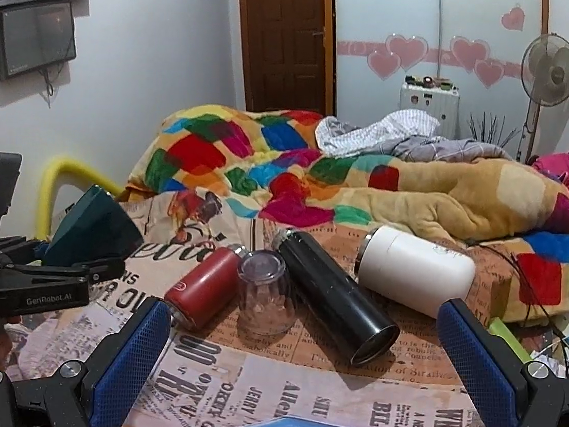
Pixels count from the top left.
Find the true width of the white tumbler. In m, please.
approximately 0.081m
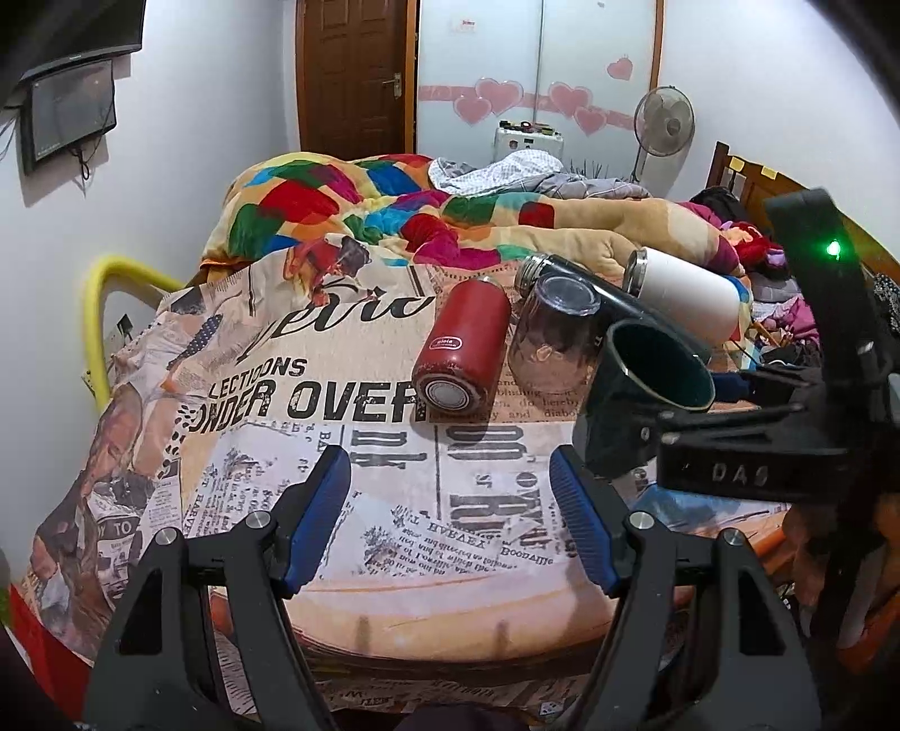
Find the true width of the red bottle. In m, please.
approximately 0.059m
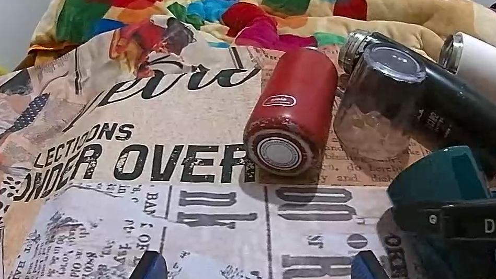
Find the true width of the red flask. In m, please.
approximately 0.056m
